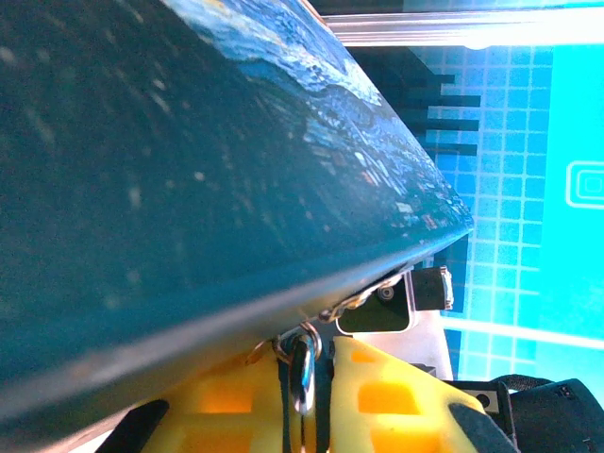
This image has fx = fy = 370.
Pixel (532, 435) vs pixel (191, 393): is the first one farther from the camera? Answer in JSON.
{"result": true}
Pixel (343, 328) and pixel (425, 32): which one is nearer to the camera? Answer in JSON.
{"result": "pixel (343, 328)"}
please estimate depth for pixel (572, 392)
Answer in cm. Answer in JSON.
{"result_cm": 20.5}
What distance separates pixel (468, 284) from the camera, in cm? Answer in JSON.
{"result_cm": 60.0}
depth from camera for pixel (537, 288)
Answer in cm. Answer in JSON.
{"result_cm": 57.7}
